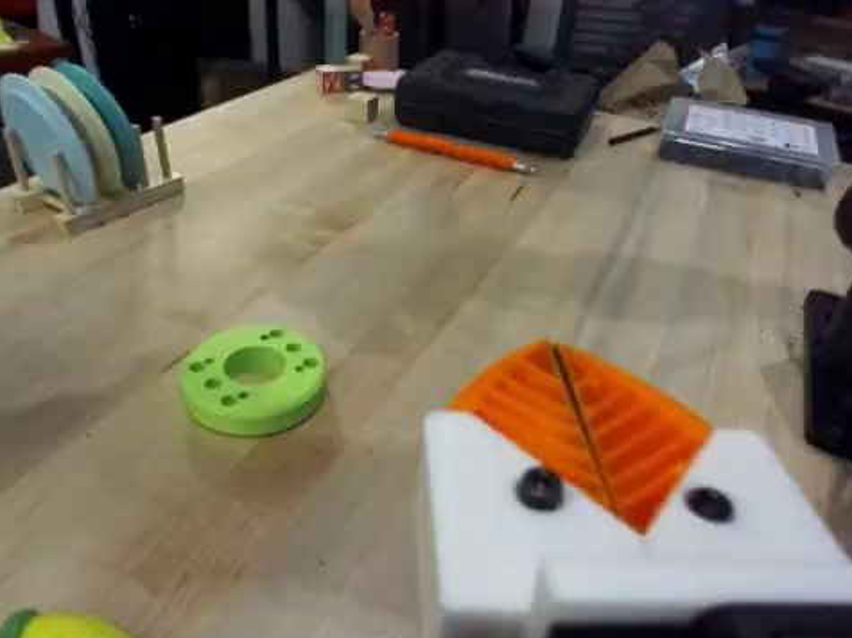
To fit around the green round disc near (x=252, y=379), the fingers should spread 8.6 cm.
